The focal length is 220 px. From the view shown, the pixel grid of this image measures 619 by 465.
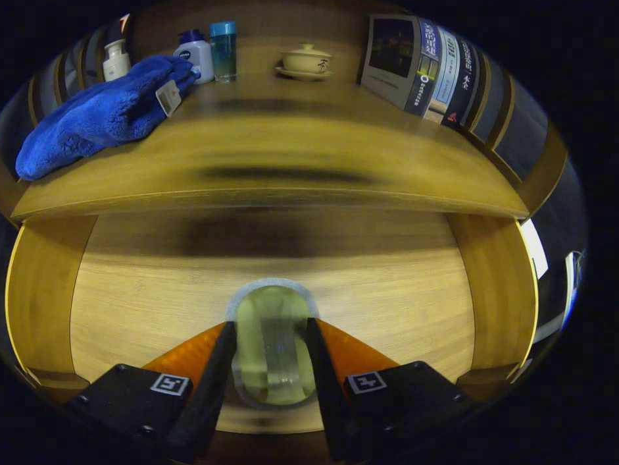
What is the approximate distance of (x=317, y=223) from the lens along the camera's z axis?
0.23m

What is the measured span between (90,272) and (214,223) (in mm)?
177

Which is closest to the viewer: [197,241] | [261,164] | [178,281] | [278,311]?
[261,164]

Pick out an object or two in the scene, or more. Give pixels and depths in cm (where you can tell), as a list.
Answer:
- blue towel (103,118)
- open wooden drawer (143,305): 15.0 cm
- tabletop (273,172): 11.0 cm

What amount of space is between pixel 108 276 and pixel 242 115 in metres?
0.24

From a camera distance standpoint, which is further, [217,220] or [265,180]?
[217,220]

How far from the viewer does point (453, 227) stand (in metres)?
0.26

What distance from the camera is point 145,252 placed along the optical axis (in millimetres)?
180

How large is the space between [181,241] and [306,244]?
13.1cm

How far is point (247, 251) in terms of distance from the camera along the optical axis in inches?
7.98

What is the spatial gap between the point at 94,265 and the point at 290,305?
0.776 ft

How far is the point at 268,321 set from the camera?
0.463ft

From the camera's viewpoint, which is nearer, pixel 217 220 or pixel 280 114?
pixel 280 114

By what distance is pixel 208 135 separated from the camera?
126 mm

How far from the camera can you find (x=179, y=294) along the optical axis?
0.17m

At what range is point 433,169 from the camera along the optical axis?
0.14m

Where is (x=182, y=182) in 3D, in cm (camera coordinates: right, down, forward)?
(-6.6, -3.2, 9.8)

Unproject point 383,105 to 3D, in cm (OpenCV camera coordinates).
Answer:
(10.9, -19.4, 22.8)
